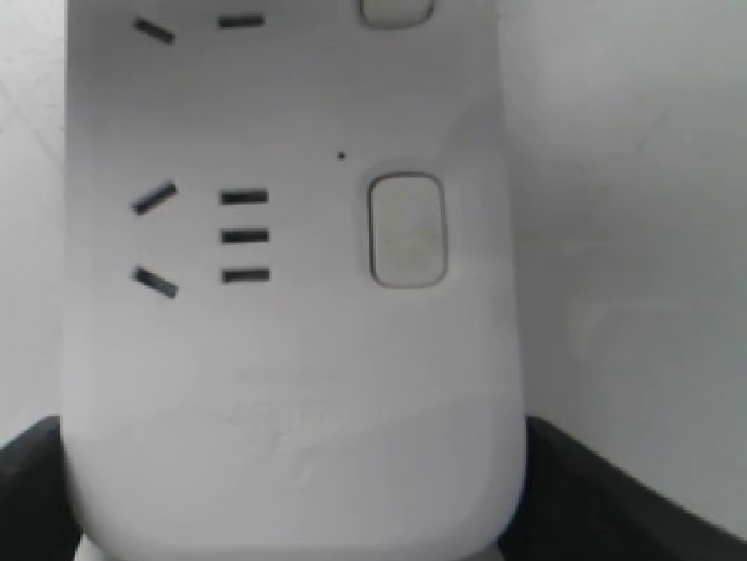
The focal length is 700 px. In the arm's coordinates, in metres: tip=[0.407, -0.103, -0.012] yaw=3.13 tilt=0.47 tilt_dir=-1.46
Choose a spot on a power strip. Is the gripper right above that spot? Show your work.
Power strip: at (292, 356)
Going straight down, the gripper lands at: (298, 497)
Offset right in the picture ~ 0.000 m
Offset up in the picture ~ 0.023 m
Picture right, in the arm's axes = (cos(yaw), sin(yaw)) = (cos(3.13), sin(3.13)) = (-1.000, 0.012)
Picture up, in the arm's axes = (-sin(yaw), cos(yaw)) = (-0.012, -1.000)
Move = offset right * picture right + offset up * picture up = 0.000 * (-1.000, 0.012) + 0.023 * (-0.012, -1.000) = (0.000, -0.023) m
Goal = tip + move = (0.407, -0.103) + (0.000, -0.023) = (0.407, -0.126) m
Length of the move = sqrt(0.000**2 + (-0.023)**2) = 0.023 m
Lined up (within 0.02 m)? 0.023 >= 0.02, so no
